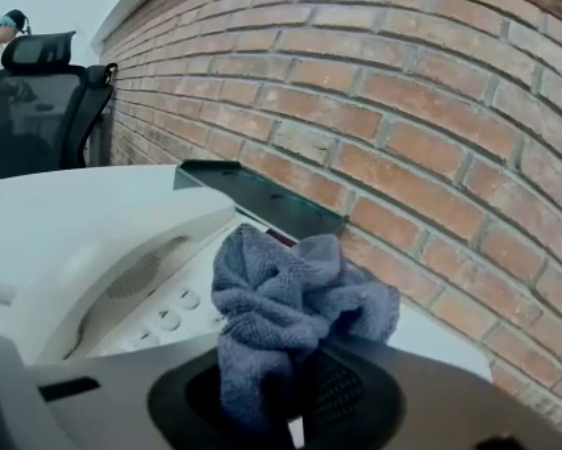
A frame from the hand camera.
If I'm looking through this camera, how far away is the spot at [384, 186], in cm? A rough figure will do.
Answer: Looks like 26 cm.
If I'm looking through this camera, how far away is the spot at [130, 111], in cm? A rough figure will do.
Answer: Looks like 73 cm.
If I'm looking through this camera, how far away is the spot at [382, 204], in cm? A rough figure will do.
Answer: Looks like 27 cm.
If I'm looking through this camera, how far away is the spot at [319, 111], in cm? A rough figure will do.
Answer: Looks like 29 cm.
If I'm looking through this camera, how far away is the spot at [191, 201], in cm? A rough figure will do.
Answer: Looks like 16 cm.
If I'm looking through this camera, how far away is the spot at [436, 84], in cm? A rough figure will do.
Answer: Looks like 19 cm.
